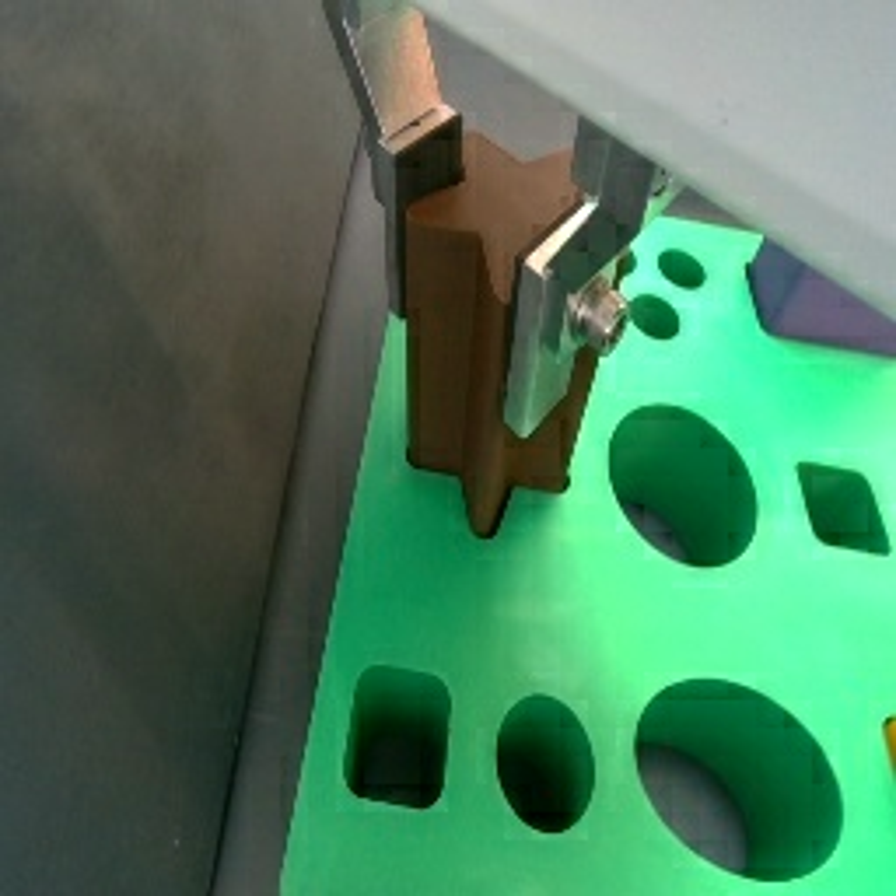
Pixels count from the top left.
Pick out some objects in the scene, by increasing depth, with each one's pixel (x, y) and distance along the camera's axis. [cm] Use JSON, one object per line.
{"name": "green board with holes", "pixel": [673, 670], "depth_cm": 15.9}
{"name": "purple block", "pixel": [792, 299], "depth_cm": 22.3}

